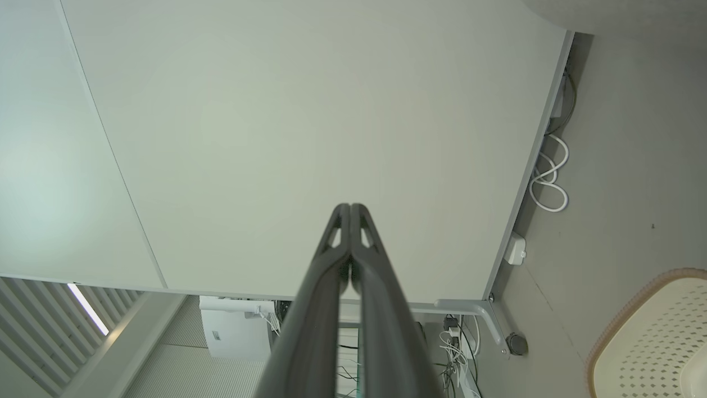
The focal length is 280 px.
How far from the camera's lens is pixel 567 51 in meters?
0.596

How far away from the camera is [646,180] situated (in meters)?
0.481

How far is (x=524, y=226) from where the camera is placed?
2.879 feet

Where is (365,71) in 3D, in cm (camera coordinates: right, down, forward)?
(2.6, -29.8, 63.5)

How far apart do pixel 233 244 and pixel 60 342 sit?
2103 millimetres

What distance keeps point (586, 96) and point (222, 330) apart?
146.6 cm

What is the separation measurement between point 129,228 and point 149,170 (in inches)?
10.13

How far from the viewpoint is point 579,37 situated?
616 millimetres

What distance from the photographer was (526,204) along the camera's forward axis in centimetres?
86.1

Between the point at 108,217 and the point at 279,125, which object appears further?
the point at 108,217

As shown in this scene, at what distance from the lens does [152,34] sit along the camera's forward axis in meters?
0.602

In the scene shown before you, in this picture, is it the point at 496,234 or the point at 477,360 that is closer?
the point at 496,234

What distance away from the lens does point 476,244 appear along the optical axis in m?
0.872

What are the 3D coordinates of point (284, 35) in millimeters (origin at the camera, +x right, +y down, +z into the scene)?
(-154, -364, 604)

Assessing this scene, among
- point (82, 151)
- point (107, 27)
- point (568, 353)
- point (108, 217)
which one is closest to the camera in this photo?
point (107, 27)

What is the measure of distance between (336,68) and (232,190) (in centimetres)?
45.2

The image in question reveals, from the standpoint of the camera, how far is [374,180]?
773 mm

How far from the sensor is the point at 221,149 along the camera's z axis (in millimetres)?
740

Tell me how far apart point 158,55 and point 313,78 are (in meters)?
0.369

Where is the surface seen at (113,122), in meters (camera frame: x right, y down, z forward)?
(-0.635, -0.203, 0.702)

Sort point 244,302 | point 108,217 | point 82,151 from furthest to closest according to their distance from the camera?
1. point 244,302
2. point 108,217
3. point 82,151

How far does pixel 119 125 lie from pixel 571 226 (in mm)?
1193

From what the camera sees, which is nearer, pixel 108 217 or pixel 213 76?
pixel 213 76
